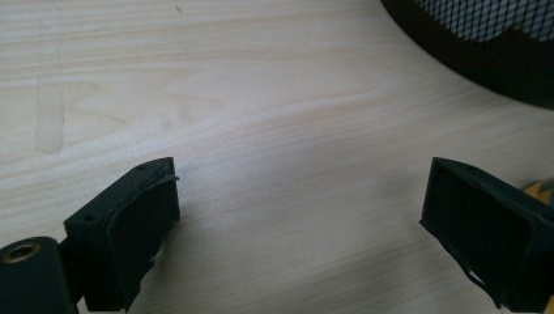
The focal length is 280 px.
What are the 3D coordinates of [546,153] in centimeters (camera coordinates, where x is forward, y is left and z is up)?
(14.6, -13.9, 0.2)

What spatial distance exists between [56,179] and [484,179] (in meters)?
0.150

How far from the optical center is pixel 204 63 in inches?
5.91

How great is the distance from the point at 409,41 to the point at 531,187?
11.0 centimetres

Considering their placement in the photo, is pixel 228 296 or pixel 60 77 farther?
pixel 60 77

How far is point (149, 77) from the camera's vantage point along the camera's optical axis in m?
0.142

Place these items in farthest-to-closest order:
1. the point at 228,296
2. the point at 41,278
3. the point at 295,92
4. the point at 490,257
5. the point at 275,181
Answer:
the point at 295,92 > the point at 275,181 > the point at 228,296 > the point at 490,257 > the point at 41,278

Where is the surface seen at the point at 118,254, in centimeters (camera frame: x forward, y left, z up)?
(6.3, 3.6, -2.2)

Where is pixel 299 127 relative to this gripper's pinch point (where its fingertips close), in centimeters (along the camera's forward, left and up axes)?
(2.6, -0.2, 2.2)

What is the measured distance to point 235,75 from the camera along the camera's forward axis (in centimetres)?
14.9

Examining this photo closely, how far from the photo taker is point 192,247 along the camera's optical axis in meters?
0.107

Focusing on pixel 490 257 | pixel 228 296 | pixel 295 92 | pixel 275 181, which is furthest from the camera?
pixel 295 92

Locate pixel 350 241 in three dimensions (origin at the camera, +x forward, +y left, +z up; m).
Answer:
(0.114, -0.030, -0.034)

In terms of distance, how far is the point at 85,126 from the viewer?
12.5 centimetres

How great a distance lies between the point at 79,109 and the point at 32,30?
0.059 m

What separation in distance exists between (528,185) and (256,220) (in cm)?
12.7

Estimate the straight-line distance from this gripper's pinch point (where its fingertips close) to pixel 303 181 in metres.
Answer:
0.011

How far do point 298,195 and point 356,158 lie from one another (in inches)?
1.35

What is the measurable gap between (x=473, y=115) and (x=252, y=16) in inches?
5.48

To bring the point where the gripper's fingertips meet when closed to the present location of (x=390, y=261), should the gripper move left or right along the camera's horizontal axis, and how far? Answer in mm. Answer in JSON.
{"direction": "right", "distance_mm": 36}

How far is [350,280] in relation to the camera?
0.107m

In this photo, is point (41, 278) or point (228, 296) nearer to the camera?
point (41, 278)

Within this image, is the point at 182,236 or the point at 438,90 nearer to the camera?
the point at 182,236

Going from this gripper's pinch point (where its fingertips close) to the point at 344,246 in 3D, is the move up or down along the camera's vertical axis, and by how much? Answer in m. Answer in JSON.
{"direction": "down", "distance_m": 0.028}

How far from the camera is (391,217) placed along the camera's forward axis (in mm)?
121

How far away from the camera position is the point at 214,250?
107 millimetres

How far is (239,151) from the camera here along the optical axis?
0.423ft
